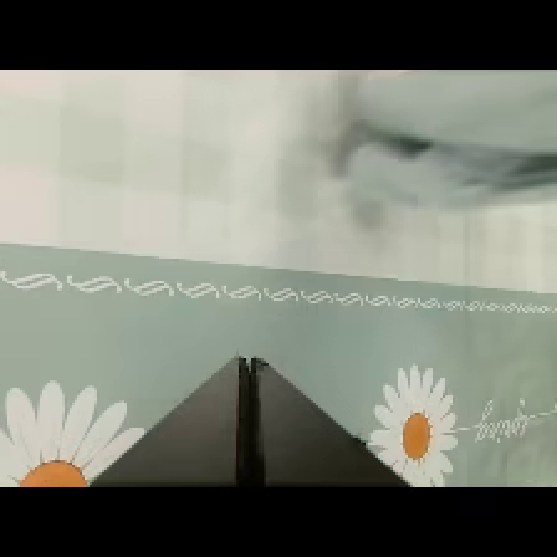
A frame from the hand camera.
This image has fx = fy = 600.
Of the spot at (376, 257) and the spot at (26, 416), the shallower in depth is the spot at (26, 416).
Along the camera's viewing axis, the spot at (361, 292) is 47.2 centimeters out.
The distance between the camera and the spot at (319, 172) comes out to 44.9 centimeters.
